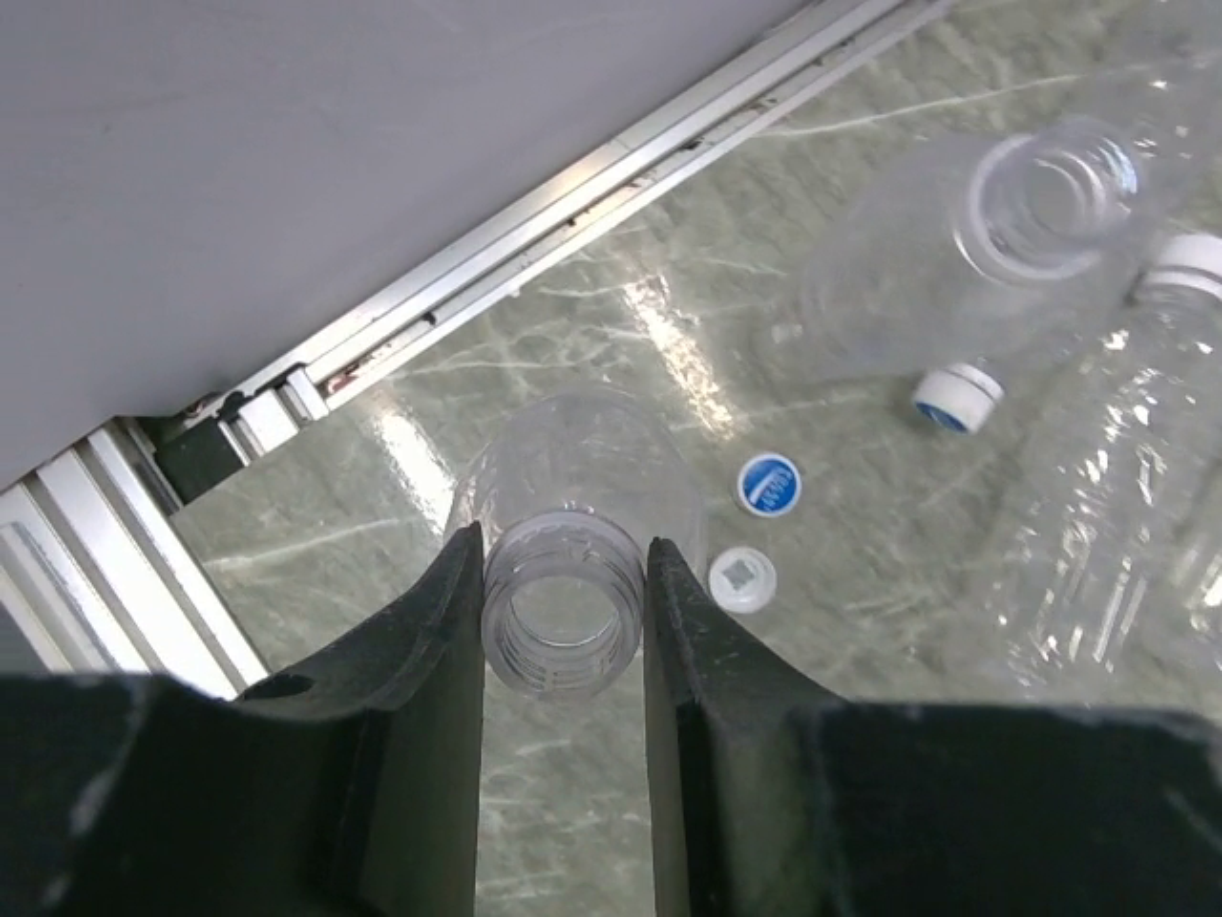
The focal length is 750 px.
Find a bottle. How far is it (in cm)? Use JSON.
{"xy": [1121, 447], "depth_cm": 35.1}
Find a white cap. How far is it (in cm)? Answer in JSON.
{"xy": [739, 574], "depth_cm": 35.4}
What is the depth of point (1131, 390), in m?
0.348
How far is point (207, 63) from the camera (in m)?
0.174
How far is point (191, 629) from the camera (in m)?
0.355
